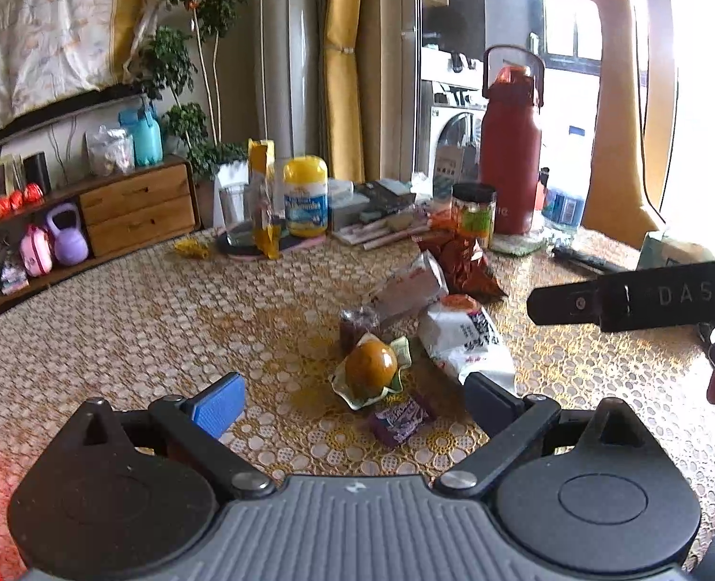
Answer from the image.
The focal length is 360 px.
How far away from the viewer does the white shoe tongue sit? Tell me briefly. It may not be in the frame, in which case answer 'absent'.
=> absent
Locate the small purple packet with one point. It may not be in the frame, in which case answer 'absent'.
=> 399,421
